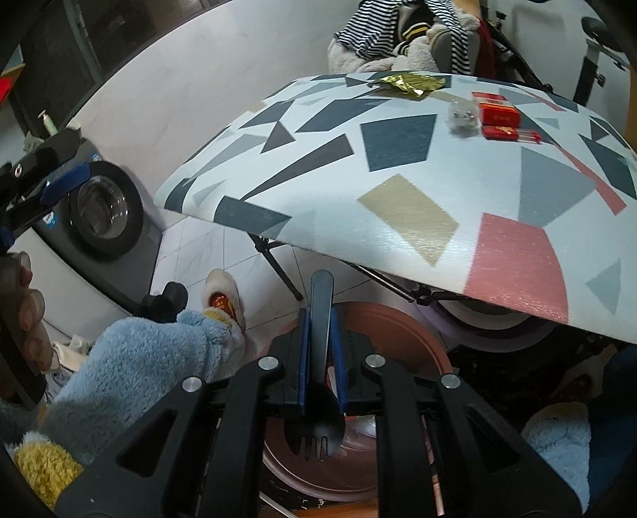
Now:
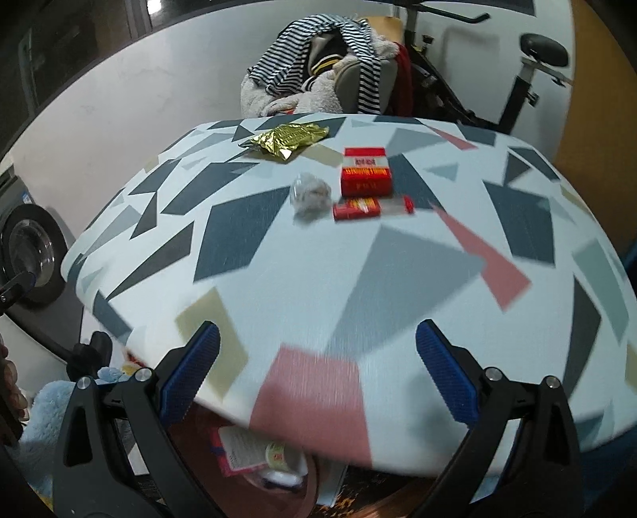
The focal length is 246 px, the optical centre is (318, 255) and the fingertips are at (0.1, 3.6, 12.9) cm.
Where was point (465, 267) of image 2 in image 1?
[586, 183]
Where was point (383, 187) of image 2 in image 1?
[514, 121]
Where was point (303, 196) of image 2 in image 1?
[464, 114]
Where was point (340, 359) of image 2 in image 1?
[532, 226]
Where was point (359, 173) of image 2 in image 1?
[495, 107]
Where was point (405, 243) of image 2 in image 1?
[542, 160]
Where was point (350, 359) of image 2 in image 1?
[538, 227]
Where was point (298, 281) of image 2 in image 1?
[476, 172]
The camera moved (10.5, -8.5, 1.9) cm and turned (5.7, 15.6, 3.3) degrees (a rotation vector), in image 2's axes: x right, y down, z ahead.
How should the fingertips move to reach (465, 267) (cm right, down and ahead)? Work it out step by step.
In image 1: (586, 183)
Lens distortion: too large to triangulate
Depth by eye ≈ 18.7 cm
Right of the camera ≈ 12.8 cm
Down from the camera ≈ 1.1 cm
From the fingertips = (right, down, depth) - fingertips = (12.8, 1.1, 18.7) - (0.1, 3.6, 12.9) = (12.7, -2.5, 5.8) cm
Between the fingers? no
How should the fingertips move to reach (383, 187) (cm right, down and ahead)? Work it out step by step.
In image 1: (514, 121)
Lens distortion: too large to triangulate
Depth by eye ≈ 25.7 cm
Right of the camera ≈ 7.1 cm
Down from the camera ≈ -7.5 cm
From the fingertips = (right, down, depth) - fingertips = (7.1, -7.5, 25.7) - (0.1, 3.6, 12.9) = (7.0, -11.1, 12.8) cm
Between the fingers? no
